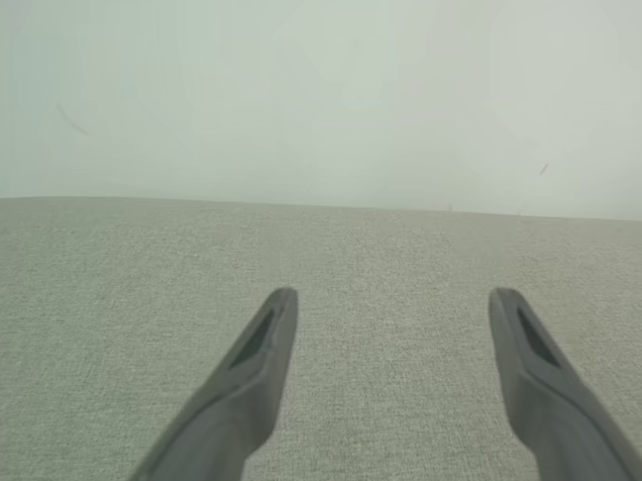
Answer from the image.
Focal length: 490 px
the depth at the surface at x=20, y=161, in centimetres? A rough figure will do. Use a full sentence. The camera sees the surface at x=20, y=161 at a depth of 58 cm.
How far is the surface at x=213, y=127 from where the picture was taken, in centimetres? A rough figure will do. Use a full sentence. Looking through the camera, the surface at x=213, y=127 is about 57 cm away.
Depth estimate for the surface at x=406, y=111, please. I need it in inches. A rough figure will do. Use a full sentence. The distance between the lens and the surface at x=406, y=111 is 22 in.
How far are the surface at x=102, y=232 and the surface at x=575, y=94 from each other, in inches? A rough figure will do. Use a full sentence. The real-world distance between the surface at x=102, y=232 and the surface at x=575, y=94 is approximately 21 in.
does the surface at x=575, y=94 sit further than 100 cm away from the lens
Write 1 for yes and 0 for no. 0
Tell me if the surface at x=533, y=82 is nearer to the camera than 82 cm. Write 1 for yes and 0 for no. 1
